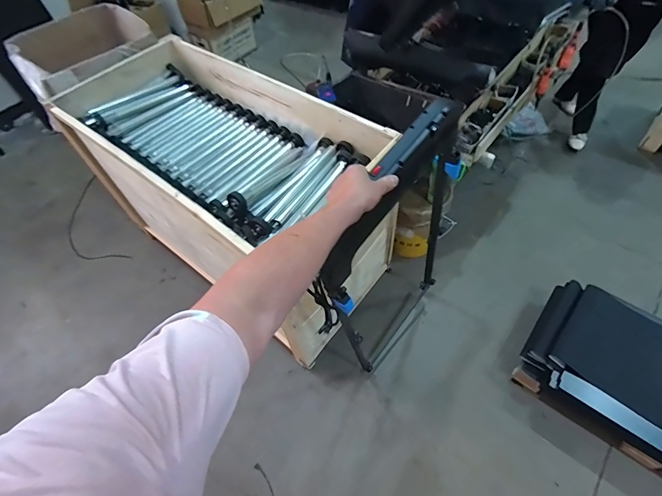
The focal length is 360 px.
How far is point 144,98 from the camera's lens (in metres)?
1.615

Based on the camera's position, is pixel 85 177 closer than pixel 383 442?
No

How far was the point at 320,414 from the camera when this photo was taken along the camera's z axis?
1477 millimetres

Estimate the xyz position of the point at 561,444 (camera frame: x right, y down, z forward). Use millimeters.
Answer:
(861, 734, 1339)

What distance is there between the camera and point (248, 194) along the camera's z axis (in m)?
1.197

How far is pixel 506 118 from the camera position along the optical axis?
1558mm

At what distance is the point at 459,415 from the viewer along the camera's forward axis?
1468 millimetres

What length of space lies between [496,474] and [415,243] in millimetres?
995

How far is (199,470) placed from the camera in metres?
0.296

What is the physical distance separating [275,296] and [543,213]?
6.391 feet

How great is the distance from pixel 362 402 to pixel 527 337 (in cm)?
76.9

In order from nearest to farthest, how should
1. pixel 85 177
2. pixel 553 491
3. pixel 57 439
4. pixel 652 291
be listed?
pixel 57 439
pixel 553 491
pixel 652 291
pixel 85 177

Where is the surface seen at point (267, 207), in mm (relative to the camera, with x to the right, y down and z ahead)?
(-205, -133, 1168)

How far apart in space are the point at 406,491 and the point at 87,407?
1.426 meters

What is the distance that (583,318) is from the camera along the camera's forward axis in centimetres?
145.6

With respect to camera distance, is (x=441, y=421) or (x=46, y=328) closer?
(x=441, y=421)

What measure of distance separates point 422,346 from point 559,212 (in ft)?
3.510

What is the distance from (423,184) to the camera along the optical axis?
5.808 ft

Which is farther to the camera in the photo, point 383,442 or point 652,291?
point 652,291

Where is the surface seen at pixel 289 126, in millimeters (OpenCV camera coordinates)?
(-169, -499, 1466)

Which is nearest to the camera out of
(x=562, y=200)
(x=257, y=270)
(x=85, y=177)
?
(x=257, y=270)

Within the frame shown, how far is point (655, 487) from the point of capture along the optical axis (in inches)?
50.94

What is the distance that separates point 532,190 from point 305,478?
1.855 meters
